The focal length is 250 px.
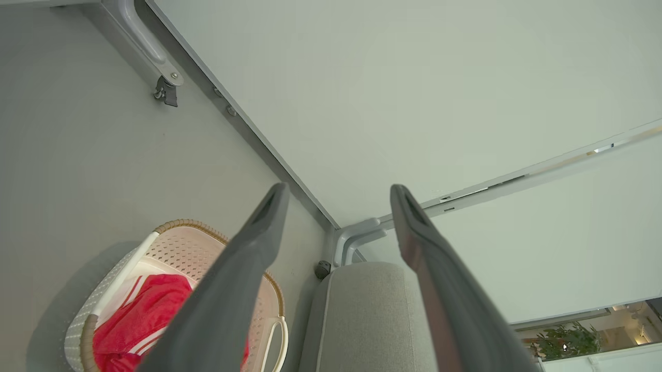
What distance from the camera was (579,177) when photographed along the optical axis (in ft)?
2.439

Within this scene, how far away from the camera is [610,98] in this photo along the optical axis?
593 millimetres

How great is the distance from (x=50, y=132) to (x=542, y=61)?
0.999 meters

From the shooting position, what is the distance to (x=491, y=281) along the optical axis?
3.625 feet

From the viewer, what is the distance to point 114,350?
0.319 metres

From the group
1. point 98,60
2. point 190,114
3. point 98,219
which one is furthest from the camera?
point 190,114

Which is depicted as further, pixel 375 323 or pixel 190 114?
pixel 190 114

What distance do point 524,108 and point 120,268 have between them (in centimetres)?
88.5

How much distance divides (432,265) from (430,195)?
0.845 m

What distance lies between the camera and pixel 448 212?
0.893 m

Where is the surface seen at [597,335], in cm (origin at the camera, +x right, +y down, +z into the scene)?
(364.9, 214.6, 320.8)

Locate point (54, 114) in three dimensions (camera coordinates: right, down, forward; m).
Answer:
(-0.482, -0.112, 0.414)

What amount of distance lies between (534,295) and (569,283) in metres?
0.152

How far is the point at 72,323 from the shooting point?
0.313 metres

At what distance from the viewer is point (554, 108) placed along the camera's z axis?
0.630 meters

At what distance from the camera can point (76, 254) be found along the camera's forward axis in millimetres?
380

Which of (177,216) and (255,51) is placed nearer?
(177,216)

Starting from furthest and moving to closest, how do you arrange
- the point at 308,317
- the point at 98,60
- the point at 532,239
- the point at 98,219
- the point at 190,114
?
1. the point at 532,239
2. the point at 308,317
3. the point at 190,114
4. the point at 98,60
5. the point at 98,219

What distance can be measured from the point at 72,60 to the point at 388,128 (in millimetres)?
726

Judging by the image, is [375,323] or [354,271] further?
[354,271]

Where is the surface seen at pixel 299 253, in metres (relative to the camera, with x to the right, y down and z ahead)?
(-0.104, 0.251, 0.854)

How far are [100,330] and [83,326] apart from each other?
11.7 centimetres

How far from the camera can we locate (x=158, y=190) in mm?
528
